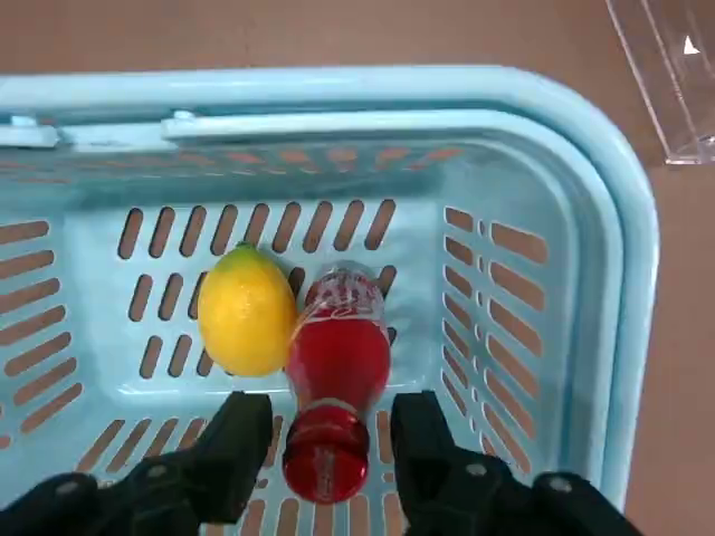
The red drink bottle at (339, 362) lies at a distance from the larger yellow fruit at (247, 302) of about 10.1 centimeters.
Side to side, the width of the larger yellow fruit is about 6.0 centimeters.
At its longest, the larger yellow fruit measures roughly 8.4 centimeters.
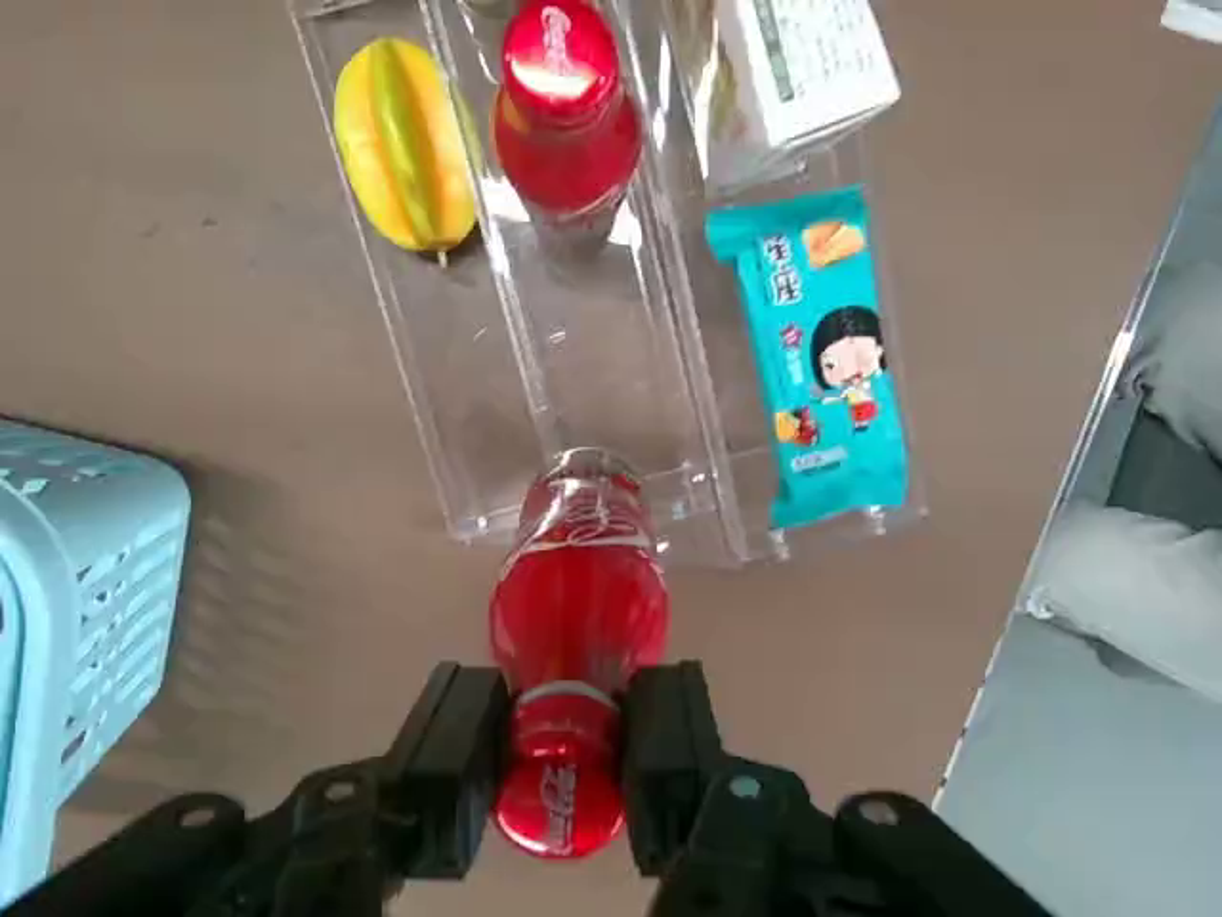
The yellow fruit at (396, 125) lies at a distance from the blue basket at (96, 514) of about 23.5 centimeters.
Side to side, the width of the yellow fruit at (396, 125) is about 6.3 centimeters.
